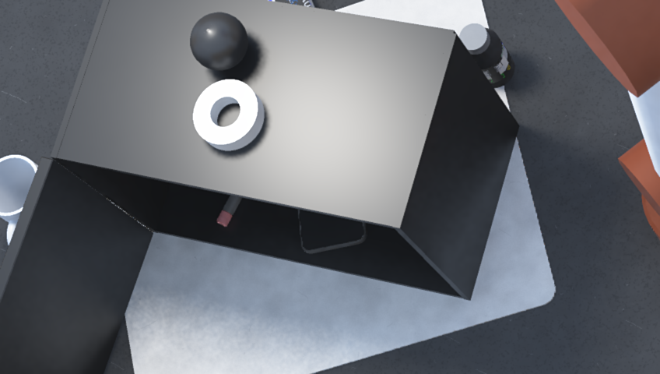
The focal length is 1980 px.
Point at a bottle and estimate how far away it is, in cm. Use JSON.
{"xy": [489, 53], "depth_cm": 205.9}
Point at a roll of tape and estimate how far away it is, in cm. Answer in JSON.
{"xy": [216, 103], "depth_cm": 191.8}
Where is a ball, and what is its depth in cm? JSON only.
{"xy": [219, 41], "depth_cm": 189.5}
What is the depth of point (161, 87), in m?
1.961
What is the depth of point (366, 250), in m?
2.106
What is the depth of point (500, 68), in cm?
209.0
